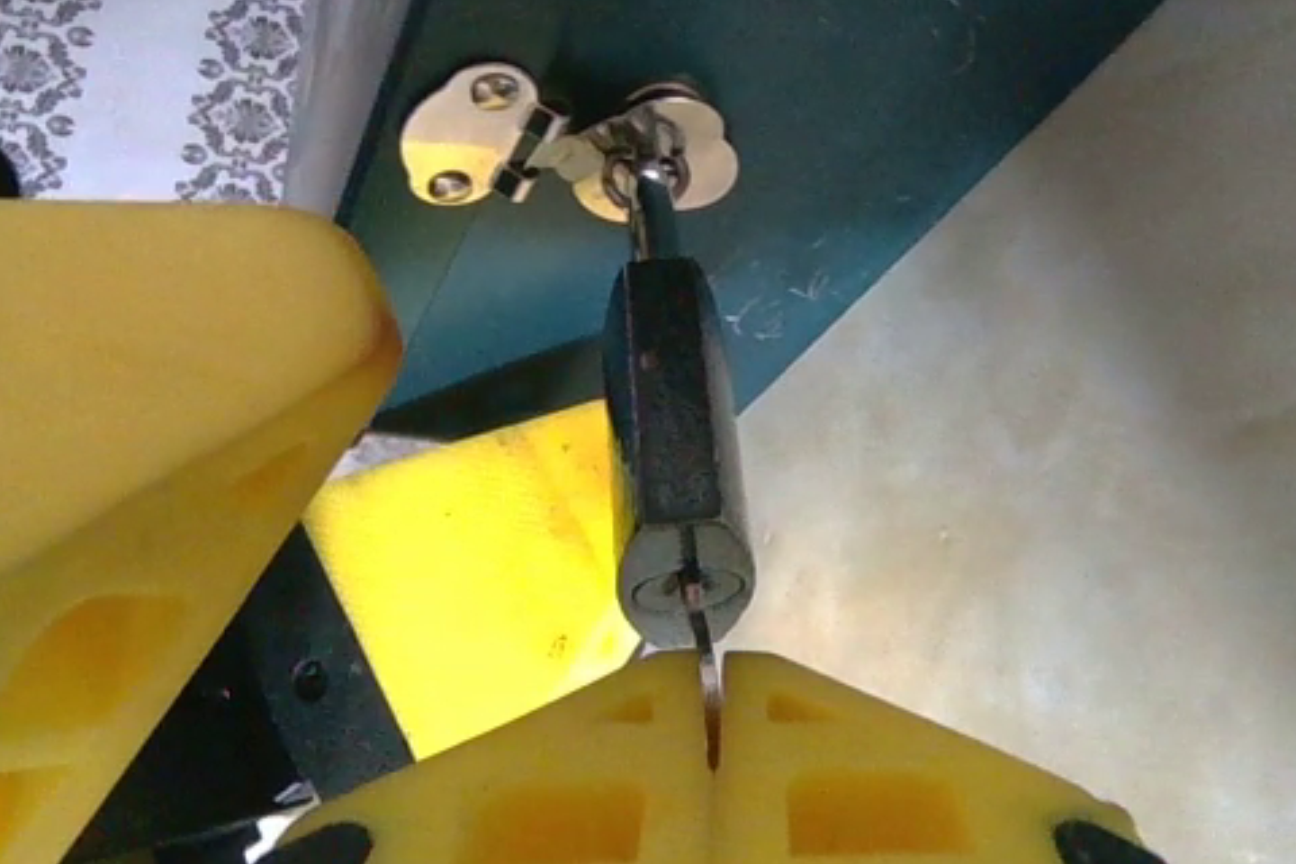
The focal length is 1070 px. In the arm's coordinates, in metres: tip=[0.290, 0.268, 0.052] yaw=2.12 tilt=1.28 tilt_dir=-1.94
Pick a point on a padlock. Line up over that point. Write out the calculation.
Padlock: at (681, 460)
Where the gripper would land: (706, 709)
Gap right in the image ≈ 0.013 m, ignoring height (the point only appears left of the landing spot because of the viewpoint)
Gap up in the image ≈ 0.018 m
Image right, in the arm's axes = (cos(yaw), sin(yaw)) = (cos(2.12), sin(2.12)) = (-0.522, 0.853)
Image up, in the arm's axes = (-sin(yaw), cos(yaw)) = (-0.853, -0.522)
Move = gap right * image right + gap up * image up = 0.013 * (-0.522, 0.853) + 0.018 * (-0.853, -0.522) = (-0.022, 0.002) m
New position = tip + move = (0.290, 0.268) + (-0.022, 0.002) = (0.268, 0.270) m
Distance to move = sqrt((-0.022)^2 + 0.002^2) = 0.022 m
Lined up before the move (within 0.02 m)? 0.022 >= 0.02, so no
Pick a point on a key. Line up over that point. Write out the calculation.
Key: at (708, 708)
Where the gripper would land: (706, 709)
Gap right in the image ≈ 0.015 m
Gap up in the image ≈ -0.001 m
Image right, in the arm's axes = (cos(yaw), sin(yaw)) = (cos(2.12), sin(2.12)) = (-0.522, 0.853)
Image up, in the arm's axes = (-sin(yaw), cos(yaw)) = (-0.853, -0.522)
Move = gap right * image right + gap up * image up = 0.015 * (-0.522, 0.853) + (-0.001) * (-0.853, -0.522) = (-0.007, 0.013) m
New position = tip + move = (0.290, 0.268) + (-0.007, 0.013) = (0.283, 0.281) m
Distance to move = sqrt((-0.007)^2 + 0.013^2) = 0.015 m
Lined up before the move (within 0.02 m)? 0.015 < 0.02, so yes
